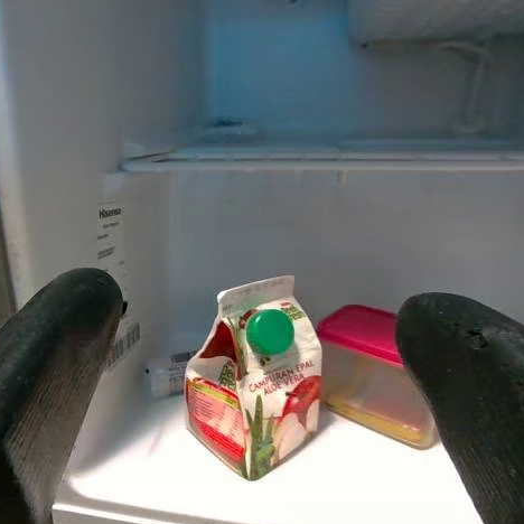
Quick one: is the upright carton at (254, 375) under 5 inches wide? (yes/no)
Yes.
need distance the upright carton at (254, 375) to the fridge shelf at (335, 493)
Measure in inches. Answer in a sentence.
The fridge shelf at (335, 493) lies at a distance from the upright carton at (254, 375) of about 3.3 inches.
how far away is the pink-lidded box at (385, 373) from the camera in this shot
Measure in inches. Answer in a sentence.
The photo places the pink-lidded box at (385, 373) at a depth of 11.7 inches.
